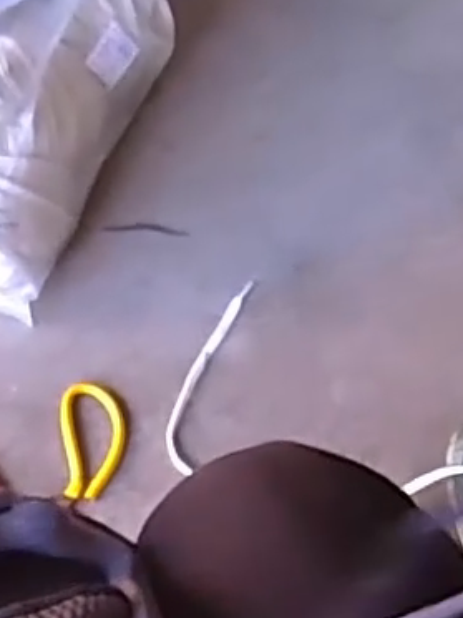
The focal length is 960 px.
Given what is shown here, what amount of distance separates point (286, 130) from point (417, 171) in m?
0.14

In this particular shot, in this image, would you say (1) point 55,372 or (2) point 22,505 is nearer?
(2) point 22,505

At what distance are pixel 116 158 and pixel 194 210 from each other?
9.4cm

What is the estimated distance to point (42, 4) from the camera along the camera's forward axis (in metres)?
0.84

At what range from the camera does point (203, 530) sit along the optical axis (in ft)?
1.23

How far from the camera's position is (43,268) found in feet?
2.86

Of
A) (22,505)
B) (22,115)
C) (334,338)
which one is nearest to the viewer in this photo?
(22,505)

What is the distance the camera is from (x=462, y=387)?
853mm

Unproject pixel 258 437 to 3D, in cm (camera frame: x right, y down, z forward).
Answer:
(2.3, 11.0, 83.8)

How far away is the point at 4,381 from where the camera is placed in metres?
0.85

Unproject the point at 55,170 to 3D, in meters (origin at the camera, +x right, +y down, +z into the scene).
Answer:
(-0.156, -0.124, 0.851)

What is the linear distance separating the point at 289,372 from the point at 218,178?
216 millimetres

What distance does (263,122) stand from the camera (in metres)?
0.97

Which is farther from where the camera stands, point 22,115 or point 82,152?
point 82,152

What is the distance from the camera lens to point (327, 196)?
94.8 centimetres

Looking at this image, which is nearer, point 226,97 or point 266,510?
point 266,510

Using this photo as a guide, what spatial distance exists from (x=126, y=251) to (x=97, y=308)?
0.07m

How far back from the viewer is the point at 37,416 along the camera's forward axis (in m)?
0.83

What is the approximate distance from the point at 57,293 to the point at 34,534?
0.56m

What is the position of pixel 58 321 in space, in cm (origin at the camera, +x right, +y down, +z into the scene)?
(-15.7, 1.1, 88.5)

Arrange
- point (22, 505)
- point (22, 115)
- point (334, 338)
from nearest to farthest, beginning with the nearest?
point (22, 505) < point (22, 115) < point (334, 338)

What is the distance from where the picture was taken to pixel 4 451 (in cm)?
81.6

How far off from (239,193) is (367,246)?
0.14 m
